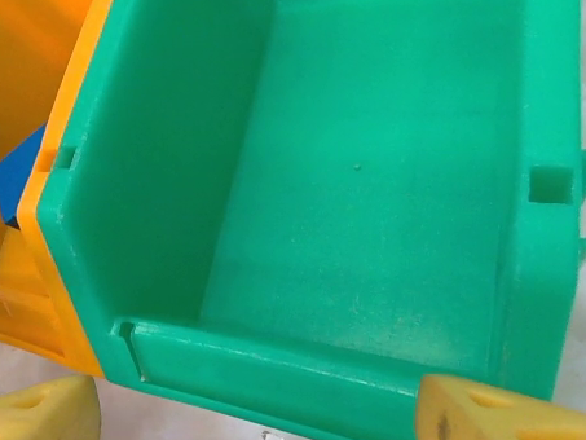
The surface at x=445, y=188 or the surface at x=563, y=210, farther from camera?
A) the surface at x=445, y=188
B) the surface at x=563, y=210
A) the surface at x=445, y=188
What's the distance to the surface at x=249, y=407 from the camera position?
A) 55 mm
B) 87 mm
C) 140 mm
C) 140 mm
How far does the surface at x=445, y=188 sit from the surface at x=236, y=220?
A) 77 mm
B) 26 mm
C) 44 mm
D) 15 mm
A) 77 mm
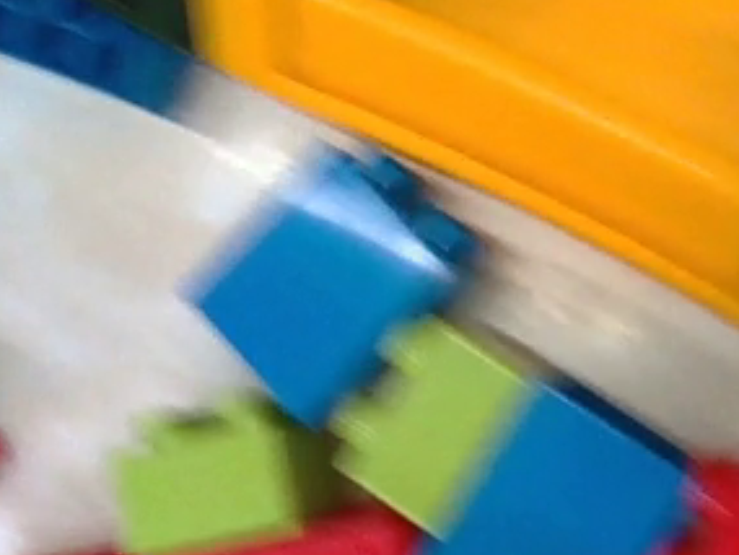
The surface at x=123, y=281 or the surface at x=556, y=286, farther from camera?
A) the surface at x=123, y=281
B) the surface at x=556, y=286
A) the surface at x=123, y=281
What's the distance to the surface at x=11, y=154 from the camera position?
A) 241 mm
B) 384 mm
A) 241 mm
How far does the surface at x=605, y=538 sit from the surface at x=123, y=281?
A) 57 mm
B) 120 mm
B) 120 mm
